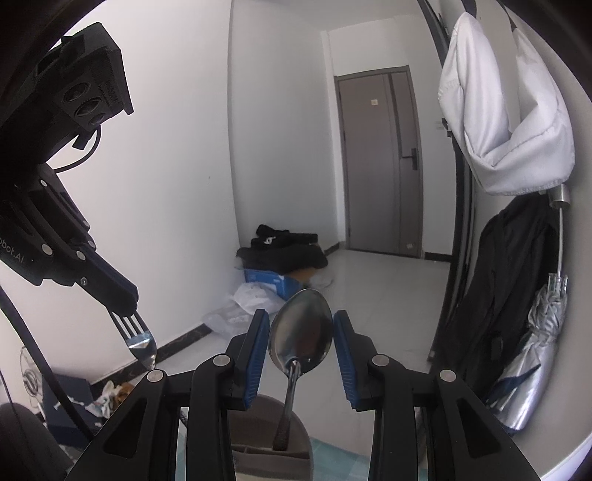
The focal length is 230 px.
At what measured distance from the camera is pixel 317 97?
187.1cm

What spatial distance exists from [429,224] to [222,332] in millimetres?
2020

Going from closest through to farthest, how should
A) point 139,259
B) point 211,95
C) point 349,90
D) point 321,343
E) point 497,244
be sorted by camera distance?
point 321,343 → point 497,244 → point 139,259 → point 211,95 → point 349,90

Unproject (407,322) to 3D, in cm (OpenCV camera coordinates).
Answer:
(59.1, 37.2, 115.9)

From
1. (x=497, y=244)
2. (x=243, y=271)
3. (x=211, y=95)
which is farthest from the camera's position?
(x=243, y=271)

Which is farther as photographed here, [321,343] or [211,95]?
[211,95]

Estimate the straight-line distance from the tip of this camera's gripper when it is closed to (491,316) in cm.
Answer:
24.6

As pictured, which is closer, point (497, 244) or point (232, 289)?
point (497, 244)

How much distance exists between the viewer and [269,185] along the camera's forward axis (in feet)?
5.01

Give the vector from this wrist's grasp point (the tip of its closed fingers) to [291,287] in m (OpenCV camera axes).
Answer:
(-0.069, 0.143, 1.223)

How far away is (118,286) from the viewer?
10.1cm

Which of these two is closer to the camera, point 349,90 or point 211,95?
point 211,95

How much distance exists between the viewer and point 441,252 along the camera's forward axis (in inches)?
78.66

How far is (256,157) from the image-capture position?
1382mm

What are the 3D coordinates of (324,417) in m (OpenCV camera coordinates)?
(0.078, 0.569, 0.663)

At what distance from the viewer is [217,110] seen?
1028mm

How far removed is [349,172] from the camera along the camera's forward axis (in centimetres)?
231.0

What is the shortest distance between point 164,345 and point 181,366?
0.473 feet

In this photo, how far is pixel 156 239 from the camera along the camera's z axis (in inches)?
35.43

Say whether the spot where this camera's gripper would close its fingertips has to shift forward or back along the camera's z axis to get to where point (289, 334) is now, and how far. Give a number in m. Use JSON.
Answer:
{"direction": "back", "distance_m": 0.019}

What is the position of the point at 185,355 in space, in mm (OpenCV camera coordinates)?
(-604, 508, 990)

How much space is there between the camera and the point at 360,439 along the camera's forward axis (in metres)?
0.55

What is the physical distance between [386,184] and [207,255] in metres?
1.83

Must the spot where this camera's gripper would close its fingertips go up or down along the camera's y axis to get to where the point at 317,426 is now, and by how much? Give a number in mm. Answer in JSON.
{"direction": "down", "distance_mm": 545}

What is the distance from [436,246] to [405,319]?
1207mm

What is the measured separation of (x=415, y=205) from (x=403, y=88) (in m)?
1.23

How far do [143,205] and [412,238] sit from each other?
2.26 metres
